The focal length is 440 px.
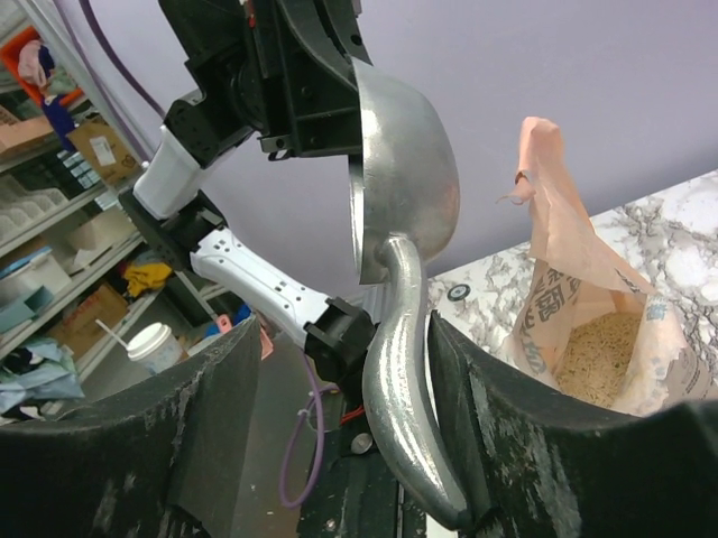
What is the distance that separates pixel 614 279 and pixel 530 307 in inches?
2.68

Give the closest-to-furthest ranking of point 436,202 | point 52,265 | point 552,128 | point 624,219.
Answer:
point 436,202 → point 552,128 → point 624,219 → point 52,265

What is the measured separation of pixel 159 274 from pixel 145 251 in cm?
19.4

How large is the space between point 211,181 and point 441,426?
77.2 cm

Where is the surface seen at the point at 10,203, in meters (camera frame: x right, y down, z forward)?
(-1.700, -0.329, 2.105)

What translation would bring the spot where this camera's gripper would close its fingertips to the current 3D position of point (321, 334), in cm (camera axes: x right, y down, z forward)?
(-4.3, 5.7, 38.8)

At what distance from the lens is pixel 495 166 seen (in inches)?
28.53

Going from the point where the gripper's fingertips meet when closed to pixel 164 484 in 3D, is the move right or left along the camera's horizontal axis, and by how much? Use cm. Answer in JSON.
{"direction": "left", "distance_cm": 2.7}

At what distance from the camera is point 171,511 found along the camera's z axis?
76 millimetres

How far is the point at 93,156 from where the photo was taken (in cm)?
215.0

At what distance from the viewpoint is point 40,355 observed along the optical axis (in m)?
1.869

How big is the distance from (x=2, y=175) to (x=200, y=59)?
8.029 ft

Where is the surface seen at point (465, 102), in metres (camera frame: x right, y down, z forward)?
(0.160, -0.262, 0.680)

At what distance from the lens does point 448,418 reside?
10.9cm

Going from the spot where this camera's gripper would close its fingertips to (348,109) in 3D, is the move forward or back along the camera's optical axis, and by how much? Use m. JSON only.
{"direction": "forward", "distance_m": 0.099}

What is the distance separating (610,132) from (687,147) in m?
0.120

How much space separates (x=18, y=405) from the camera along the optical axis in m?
1.745

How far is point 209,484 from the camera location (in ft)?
0.310

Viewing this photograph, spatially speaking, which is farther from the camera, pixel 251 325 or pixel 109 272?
pixel 109 272

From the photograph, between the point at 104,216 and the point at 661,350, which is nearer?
the point at 661,350

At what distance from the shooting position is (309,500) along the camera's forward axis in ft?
1.720

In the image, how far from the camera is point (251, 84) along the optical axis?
1.018ft

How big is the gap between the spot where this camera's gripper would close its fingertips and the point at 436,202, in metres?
0.058

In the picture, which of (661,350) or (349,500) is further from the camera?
(349,500)

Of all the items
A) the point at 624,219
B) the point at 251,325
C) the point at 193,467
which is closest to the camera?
the point at 193,467

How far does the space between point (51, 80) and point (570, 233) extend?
250.5cm

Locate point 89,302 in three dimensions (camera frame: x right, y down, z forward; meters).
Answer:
(-1.357, 0.153, 2.170)
